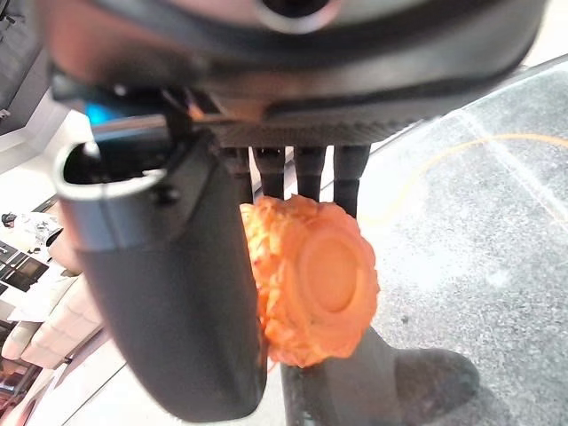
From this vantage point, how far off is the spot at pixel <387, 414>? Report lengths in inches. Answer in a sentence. From the lens, the spot at pixel <387, 414> is about 5.0 inches away.
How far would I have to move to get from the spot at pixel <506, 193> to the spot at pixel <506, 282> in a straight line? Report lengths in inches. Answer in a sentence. The actual distance between the spot at pixel <506, 193> and the spot at pixel <506, 282> is close to 2.0 inches.
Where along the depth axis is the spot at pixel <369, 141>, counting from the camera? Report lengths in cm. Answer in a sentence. The camera sees the spot at pixel <369, 141> at a depth of 7.7 centimetres.
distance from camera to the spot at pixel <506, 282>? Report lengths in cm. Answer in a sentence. Relative to the camera, the spot at pixel <506, 282> sits at a depth of 11.9 centimetres.
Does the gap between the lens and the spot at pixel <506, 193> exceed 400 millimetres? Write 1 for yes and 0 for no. 0
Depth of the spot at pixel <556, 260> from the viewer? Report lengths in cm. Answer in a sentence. In camera coordinates, the spot at pixel <556, 260> has a depth of 10.9 centimetres.
